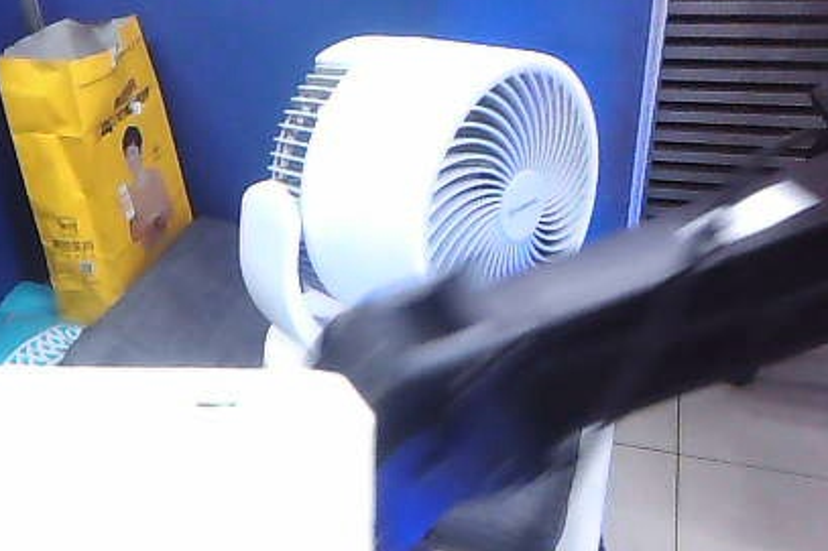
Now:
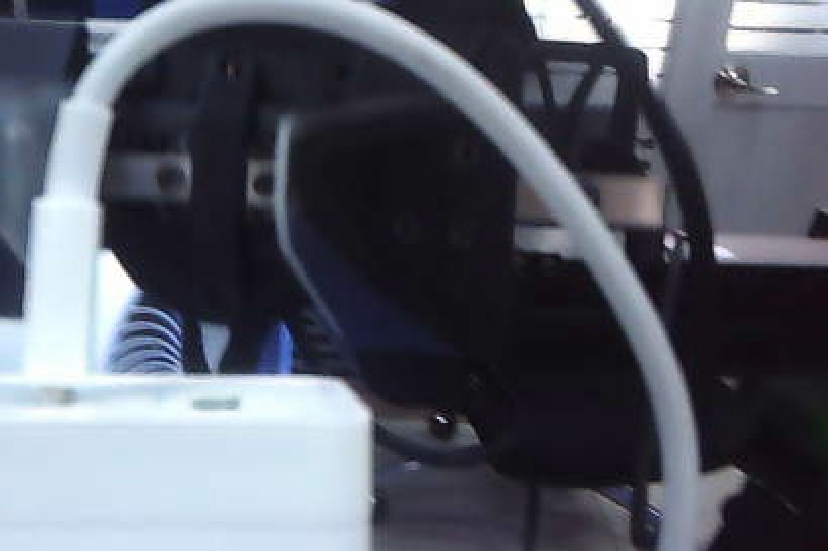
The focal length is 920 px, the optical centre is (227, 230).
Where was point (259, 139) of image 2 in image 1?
moved
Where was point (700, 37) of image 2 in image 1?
out of view
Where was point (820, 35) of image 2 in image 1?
out of view
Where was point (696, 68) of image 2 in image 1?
out of view
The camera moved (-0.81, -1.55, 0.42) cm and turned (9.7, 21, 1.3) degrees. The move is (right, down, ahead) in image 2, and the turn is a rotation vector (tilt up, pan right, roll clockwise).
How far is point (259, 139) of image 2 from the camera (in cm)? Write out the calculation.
In image 1: it moved, so can't triangulate
Estimated depth: about 18.9 cm
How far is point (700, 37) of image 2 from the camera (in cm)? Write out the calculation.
In image 1: out of view, so can't triangulate
Estimated depth: about 191.9 cm
